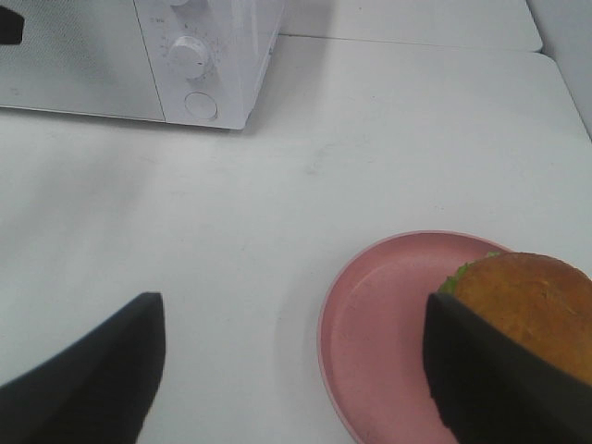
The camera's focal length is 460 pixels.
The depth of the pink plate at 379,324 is 14 in.
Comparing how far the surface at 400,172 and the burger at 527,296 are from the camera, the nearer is the burger at 527,296.
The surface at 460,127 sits 22 in from the camera.
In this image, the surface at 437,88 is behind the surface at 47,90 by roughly 3 in.
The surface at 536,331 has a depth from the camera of 11 in.
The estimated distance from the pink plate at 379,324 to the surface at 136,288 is 8 in.
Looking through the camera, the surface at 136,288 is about 16 in away.
